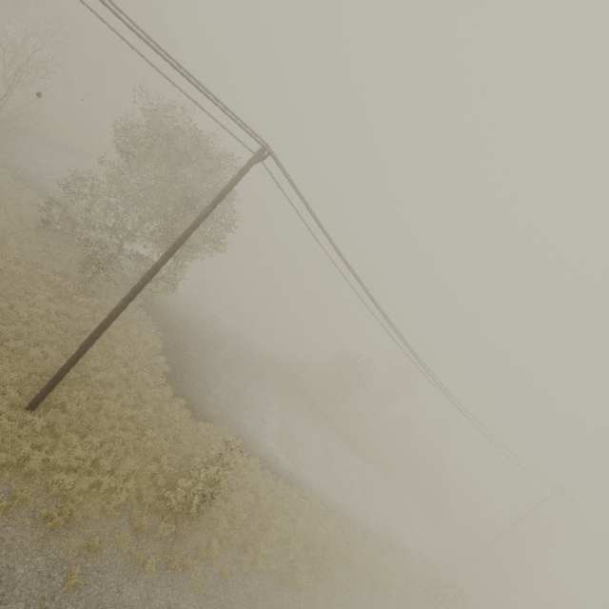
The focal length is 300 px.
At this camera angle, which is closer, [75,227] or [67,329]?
[67,329]

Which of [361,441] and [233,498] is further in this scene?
[361,441]

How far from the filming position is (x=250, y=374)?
26000mm

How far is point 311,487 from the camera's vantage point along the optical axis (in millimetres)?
20797

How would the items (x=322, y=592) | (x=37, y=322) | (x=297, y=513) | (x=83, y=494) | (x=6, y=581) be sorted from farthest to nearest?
(x=297, y=513) → (x=322, y=592) → (x=37, y=322) → (x=83, y=494) → (x=6, y=581)

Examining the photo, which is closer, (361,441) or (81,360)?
(81,360)

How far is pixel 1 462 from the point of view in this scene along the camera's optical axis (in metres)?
9.16

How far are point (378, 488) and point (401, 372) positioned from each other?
12561mm

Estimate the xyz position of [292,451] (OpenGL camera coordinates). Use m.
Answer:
(-0.88, -10.83, -22.42)

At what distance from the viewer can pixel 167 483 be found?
12836 mm

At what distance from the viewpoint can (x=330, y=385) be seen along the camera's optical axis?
3356 centimetres

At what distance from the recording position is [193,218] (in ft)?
61.0

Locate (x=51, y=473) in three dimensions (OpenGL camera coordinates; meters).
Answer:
(-8.28, -5.53, -9.98)

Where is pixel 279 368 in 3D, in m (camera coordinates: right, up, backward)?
(-2.62, -6.67, -31.64)

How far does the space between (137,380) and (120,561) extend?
7.46m

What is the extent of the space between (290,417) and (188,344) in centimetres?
1057

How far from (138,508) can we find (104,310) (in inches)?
417

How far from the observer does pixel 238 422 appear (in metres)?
19.9

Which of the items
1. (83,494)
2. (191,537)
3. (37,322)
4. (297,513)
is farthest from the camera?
(297,513)

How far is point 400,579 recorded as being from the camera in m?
19.6

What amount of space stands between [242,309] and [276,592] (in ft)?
89.1

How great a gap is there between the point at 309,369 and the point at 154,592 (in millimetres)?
28679
